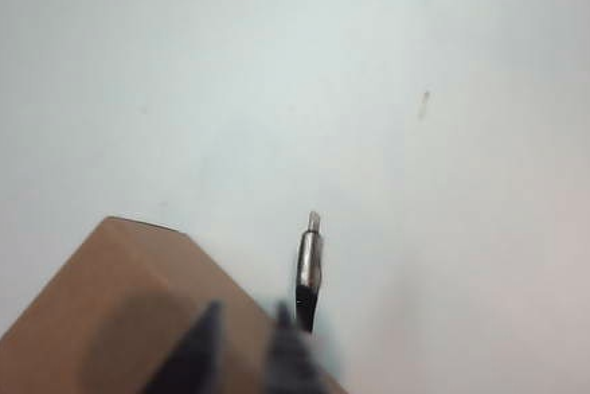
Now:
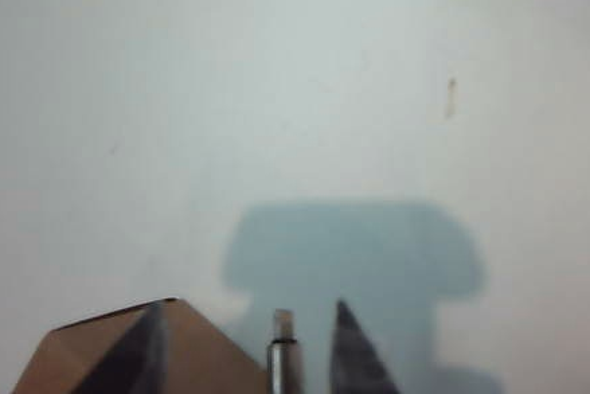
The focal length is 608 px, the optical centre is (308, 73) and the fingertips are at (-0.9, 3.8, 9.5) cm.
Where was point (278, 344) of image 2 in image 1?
[311, 233]
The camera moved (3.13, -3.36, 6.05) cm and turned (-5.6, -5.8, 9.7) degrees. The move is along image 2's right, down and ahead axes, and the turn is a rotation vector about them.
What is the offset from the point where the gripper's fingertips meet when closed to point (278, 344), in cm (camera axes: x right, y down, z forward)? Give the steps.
In image 1: (311, 233)
Lens distortion: small
Without the rotation = (311, 233) rotated by (5.6, 5.8, -9.7) degrees = (394, 164)
Shift in y = 164 − 344 = -180 px
Pixels from centre = 164 − 73 = 91 px
Depth = (focal length × move down − pixels from centre × move ahead) ÷ shift = (608 × (-3.36) − 91 × 6.05) ÷ (-180) = (-2042.88 − 550.55) ÷ (-180) = -2593.43 ÷ (-180) = 14.4 cm
Right of the camera = (x − centre x) × depth ÷ focal length = (278 − 308) × 14.4 ÷ 608 = -0.7 cm
Down from the camera = (y − centre y) × depth ÷ focal length = (344 − 73) × 14.4 ÷ 608 = 6.4 cm
From the fingertips = (right, down, depth) − fingertips = (-0.7, 6.4, 14.4) − (-0.9, 3.8, 9.5) = (0.2, 2.6, 4.9) cm
Would the fingertips close on that exact spot? no
